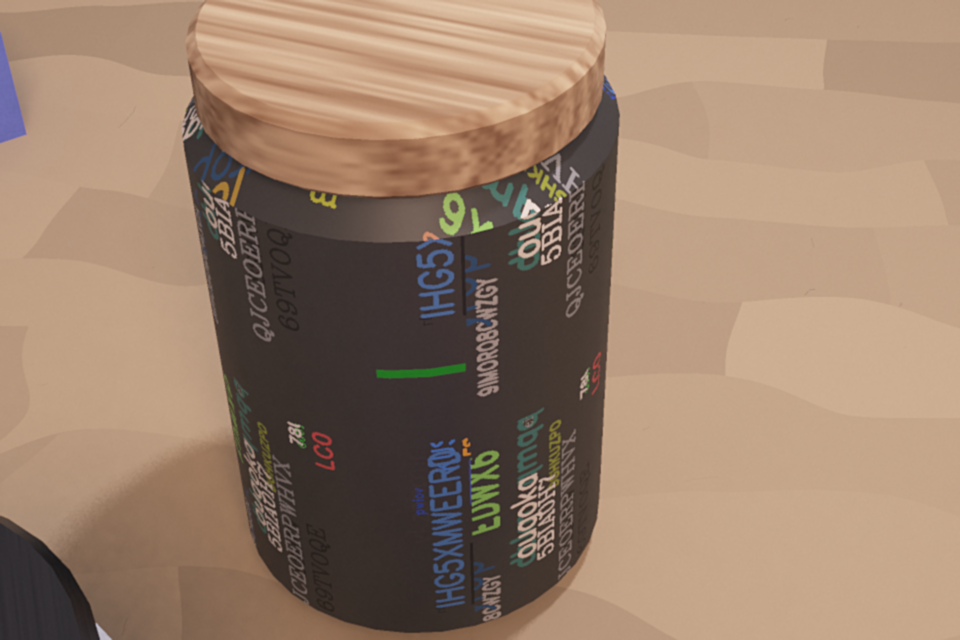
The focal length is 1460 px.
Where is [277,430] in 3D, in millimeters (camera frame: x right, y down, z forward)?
(-39, 21, 283)

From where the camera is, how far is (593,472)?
314mm

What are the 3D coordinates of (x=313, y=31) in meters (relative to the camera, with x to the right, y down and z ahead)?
(-0.029, -0.051, 0.257)

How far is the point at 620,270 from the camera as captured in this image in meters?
0.412

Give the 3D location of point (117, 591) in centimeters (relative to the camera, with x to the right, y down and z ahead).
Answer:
(-8.1, 6.1, 32.6)

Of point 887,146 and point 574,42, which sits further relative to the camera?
point 887,146

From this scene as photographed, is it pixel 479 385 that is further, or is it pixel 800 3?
pixel 800 3

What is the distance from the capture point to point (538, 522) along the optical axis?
30.0 centimetres

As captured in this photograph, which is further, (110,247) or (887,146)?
(887,146)

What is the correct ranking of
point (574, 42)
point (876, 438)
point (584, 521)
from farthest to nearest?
point (876, 438) → point (584, 521) → point (574, 42)

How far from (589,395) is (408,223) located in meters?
0.069

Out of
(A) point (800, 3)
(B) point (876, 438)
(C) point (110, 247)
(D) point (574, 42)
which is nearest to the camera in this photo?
(D) point (574, 42)

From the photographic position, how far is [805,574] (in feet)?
1.072

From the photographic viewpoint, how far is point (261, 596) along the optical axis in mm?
324

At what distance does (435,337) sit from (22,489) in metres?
0.144

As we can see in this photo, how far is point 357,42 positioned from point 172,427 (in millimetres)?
146

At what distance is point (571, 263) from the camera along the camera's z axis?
26.3cm

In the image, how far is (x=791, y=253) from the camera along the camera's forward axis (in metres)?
0.417

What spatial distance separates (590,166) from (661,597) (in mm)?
112

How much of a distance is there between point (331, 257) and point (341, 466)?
0.051 m

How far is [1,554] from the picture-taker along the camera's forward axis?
179mm

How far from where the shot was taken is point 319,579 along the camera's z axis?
0.306 m

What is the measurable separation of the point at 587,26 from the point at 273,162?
6.0 cm
